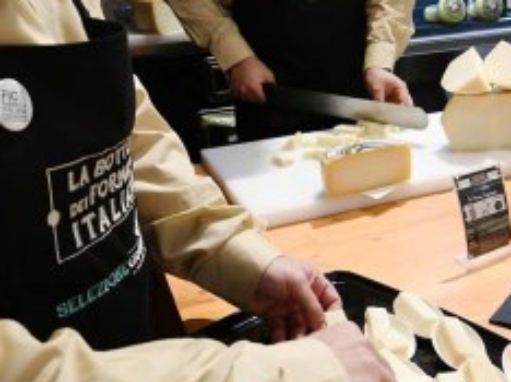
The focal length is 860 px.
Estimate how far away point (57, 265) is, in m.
0.802
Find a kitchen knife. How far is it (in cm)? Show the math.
Pixel: (343, 108)
Opposite edges: (263, 92), (426, 121)
Apparent size = √((426 - 263)² + (121 - 92)²) = 166 px
Real size ≈ 31.4 cm
Depth = focal length × real size / apparent size = 860 × 31.4 / 166 = 162.7 cm
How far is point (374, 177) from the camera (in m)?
1.352
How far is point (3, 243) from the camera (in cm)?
75.8
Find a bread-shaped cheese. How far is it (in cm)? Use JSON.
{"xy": [496, 121], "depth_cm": 146.8}
